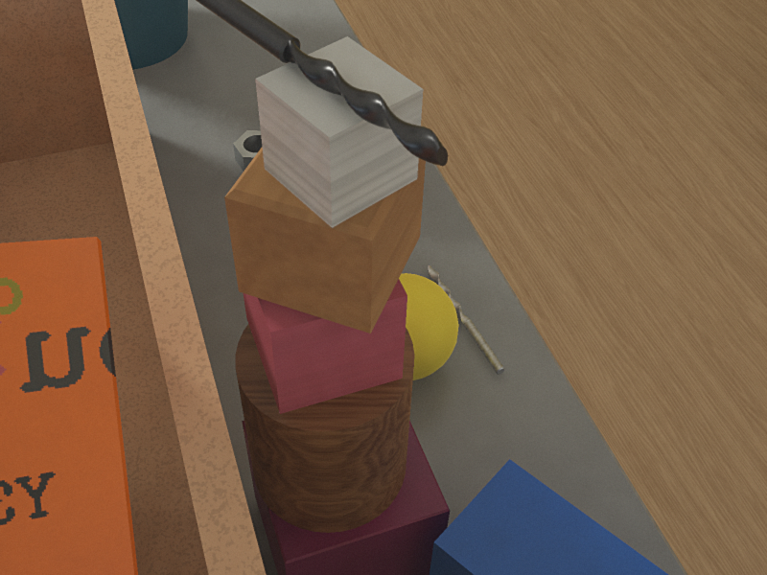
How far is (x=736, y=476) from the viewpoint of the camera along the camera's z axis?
3.725ft

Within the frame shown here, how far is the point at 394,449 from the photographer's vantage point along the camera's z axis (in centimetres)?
23.3

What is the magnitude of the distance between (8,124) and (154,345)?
13.5cm

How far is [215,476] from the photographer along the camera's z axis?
0.179 meters

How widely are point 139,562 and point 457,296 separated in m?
0.160

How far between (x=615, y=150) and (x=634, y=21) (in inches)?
16.50

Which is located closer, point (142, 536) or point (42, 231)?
point (142, 536)

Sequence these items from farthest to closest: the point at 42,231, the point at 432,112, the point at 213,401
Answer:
the point at 432,112 → the point at 42,231 → the point at 213,401

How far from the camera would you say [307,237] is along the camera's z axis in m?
0.173

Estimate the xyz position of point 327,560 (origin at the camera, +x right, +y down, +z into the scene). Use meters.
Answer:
(-0.016, 0.076, 0.250)

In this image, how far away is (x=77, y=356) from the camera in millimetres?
169

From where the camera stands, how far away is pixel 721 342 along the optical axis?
127.8 cm

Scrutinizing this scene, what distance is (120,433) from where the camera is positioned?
0.172 m

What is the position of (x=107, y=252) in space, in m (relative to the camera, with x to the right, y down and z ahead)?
(-0.116, -0.015, 0.378)

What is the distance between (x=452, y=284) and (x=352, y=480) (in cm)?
15.8

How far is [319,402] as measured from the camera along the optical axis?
215 millimetres

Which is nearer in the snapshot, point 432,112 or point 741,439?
point 741,439
